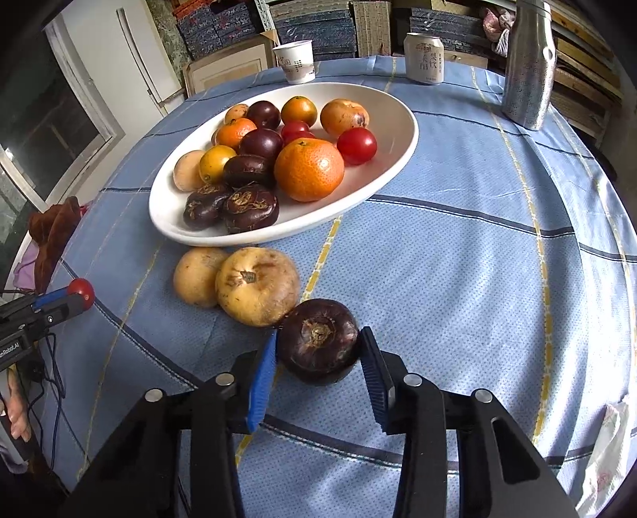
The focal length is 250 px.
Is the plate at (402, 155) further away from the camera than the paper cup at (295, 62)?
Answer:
No
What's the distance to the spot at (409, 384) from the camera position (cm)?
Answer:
7.3 cm
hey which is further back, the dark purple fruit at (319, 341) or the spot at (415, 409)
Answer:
The dark purple fruit at (319, 341)
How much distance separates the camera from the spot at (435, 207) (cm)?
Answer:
16.0 cm
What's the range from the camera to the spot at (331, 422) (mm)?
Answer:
108 mm
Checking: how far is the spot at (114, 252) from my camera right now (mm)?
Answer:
220 mm
